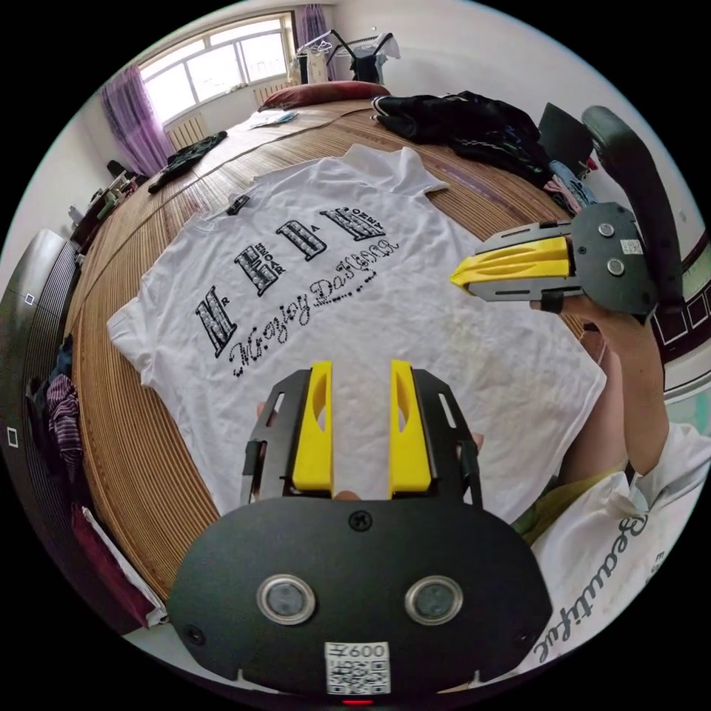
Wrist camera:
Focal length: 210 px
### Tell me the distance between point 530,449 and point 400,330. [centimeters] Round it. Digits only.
26

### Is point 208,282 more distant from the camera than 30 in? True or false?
False.

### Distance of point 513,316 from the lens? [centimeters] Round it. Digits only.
27

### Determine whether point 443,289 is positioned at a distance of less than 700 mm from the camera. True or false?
True.

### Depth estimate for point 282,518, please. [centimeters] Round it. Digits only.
5

